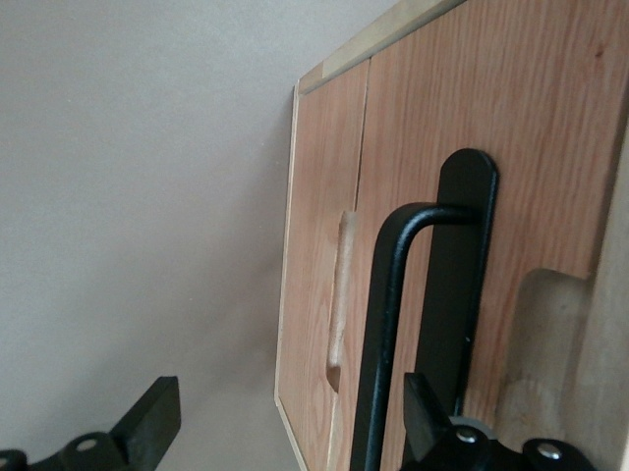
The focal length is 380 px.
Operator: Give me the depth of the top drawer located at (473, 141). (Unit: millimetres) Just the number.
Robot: 141
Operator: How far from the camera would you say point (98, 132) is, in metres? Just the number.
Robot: 0.318
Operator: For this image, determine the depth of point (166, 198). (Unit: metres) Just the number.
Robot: 0.344
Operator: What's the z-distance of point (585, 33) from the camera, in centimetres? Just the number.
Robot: 10.3
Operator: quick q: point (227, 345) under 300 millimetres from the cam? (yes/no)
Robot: No.
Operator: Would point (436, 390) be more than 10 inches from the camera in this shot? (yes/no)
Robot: No.
